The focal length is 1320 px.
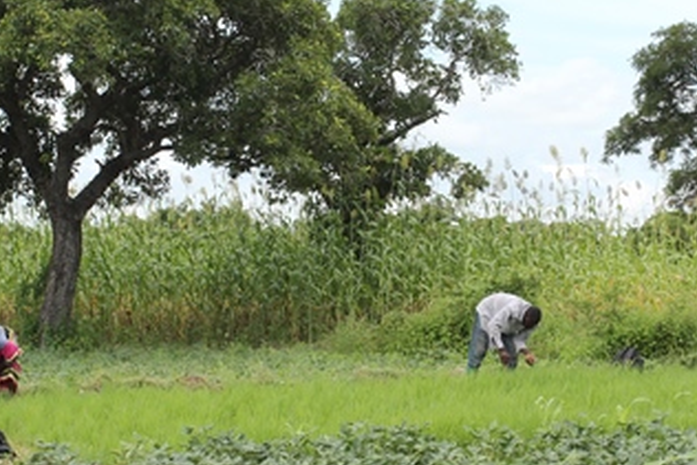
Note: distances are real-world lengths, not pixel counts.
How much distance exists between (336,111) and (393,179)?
3436 mm

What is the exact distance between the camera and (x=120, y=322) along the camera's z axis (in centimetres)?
1822

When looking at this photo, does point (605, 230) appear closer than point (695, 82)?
Yes

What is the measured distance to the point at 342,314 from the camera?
59.7 feet

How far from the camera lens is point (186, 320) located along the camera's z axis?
18208 millimetres

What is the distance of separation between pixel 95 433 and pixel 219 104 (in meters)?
8.92

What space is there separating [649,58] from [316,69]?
603 inches

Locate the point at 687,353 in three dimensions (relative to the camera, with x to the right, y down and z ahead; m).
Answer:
(3.45, 1.24, 13.44)

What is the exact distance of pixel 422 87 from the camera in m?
21.0

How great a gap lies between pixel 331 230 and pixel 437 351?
408 cm

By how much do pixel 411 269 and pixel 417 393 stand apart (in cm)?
793

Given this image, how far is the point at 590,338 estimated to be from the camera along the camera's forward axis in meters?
14.1

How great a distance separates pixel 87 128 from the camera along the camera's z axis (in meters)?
17.0

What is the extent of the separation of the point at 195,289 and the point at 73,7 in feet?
14.2

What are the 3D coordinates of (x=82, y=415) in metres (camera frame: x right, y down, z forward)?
(-1.85, 1.27, 9.18)

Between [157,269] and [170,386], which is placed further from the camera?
[157,269]

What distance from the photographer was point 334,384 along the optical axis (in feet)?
36.4

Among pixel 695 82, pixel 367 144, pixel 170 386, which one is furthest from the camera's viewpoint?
pixel 695 82

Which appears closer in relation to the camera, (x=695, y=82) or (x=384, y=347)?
(x=384, y=347)

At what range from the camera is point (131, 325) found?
18.3 meters

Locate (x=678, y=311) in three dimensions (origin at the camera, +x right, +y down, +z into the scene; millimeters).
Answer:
(3576, 860, 14296)

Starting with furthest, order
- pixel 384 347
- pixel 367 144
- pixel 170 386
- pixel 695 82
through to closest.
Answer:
pixel 695 82
pixel 367 144
pixel 384 347
pixel 170 386

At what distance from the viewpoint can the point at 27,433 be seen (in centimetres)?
868
